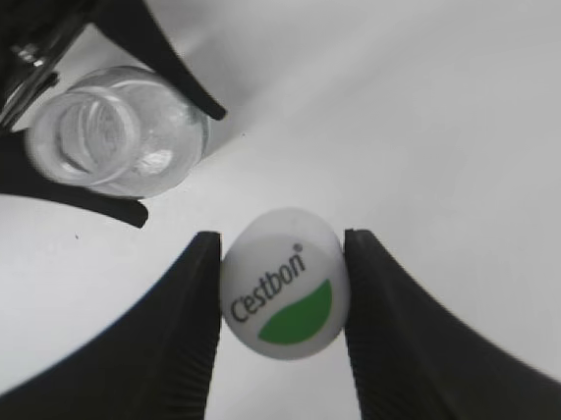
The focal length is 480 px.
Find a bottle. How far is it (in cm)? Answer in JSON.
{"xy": [120, 140], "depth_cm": 15.2}
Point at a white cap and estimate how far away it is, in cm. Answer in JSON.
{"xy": [285, 284], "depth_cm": 10.6}
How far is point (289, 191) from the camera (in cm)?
33.1
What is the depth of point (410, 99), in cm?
33.3
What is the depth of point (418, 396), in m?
0.060
